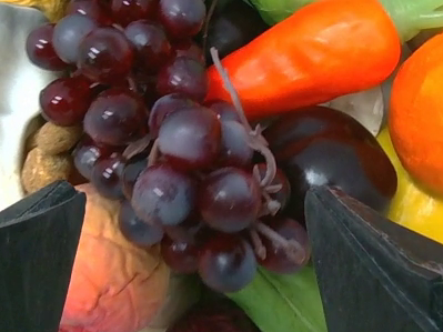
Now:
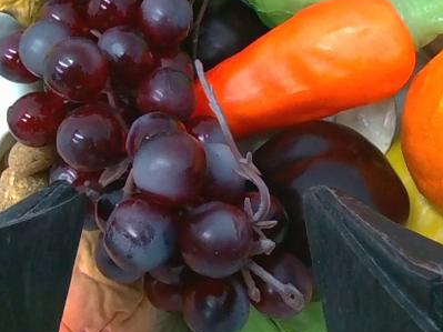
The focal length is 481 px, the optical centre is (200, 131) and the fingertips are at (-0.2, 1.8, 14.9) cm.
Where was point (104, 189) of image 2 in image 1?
[129, 160]
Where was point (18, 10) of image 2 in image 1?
[45, 6]
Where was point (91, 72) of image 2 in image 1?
[119, 58]
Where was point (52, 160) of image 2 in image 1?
[76, 140]
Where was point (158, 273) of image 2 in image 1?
[176, 234]
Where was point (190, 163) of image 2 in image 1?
[208, 131]
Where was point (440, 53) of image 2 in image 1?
[422, 46]
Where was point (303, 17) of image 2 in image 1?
[303, 14]
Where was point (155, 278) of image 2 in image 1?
[174, 239]
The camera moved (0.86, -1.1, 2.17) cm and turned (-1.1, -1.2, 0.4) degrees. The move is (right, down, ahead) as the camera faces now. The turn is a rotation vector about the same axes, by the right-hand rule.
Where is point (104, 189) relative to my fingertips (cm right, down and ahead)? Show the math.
Same point in image 1: (129, 160)
Lens distortion: small
Corrected for the turn = (129, 160) rotated by (1.1, 1.2, -0.4) degrees = (139, 151)
Parallax in y = 151 − 189 = -38 px
Pixels from centre = 151 − 131 = 20 px
Depth = (focal length × move down − pixels from centre × move ahead) / parallax = (481 × (-1.1) − 20 × 2.17) / (-38) = (-529.1 − 43.4) / (-38) = -572.5 / (-38) = 15.1 cm
Right of the camera = (x − centre x) × depth / focal length = (104 − 200) × 15.1 / 481 = -3.0 cm
Down from the camera = (y − centre y) × depth / focal length = (189 − 131) × 15.1 / 481 = 1.8 cm
Offset = (right, down, depth) − fingertips = (-3.0, 1.8, 15.1) − (-0.2, 1.8, 14.9) = (-2.8, 0.0, 0.2) cm
Between the fingers? maybe
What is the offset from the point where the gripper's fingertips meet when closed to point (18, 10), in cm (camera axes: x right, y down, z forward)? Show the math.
Same point in image 1: (45, 6)
Lens distortion: small
Corrected for the turn = (45, 6) rotated by (1.1, 1.2, -0.4) degrees = (54, -2)
Parallax in x = 54 − 18 = 36 px
Pixels from centre = 54 − 200 = -146 px
Depth = (focal length × move right − pixels from centre × move ahead) / parallax = (481 × 0.86 − (-146) × 2.17) / 36 = (413.66 − (-316.82)) / 36 = 730.48 / 36 = 20.3 cm
Right of the camera = (x − centre x) × depth / focal length = (18 − 200) × 20.3 / 481 = -7.7 cm
Down from the camera = (y − centre y) × depth / focal length = (10 − 131) × 20.3 / 481 = -5.1 cm
Offset = (right, down, depth) − fingertips = (-7.7, -5.1, 20.3) − (-0.2, 1.8, 14.9) = (-7.5, -6.9, 5.4) cm
Between the fingers? no
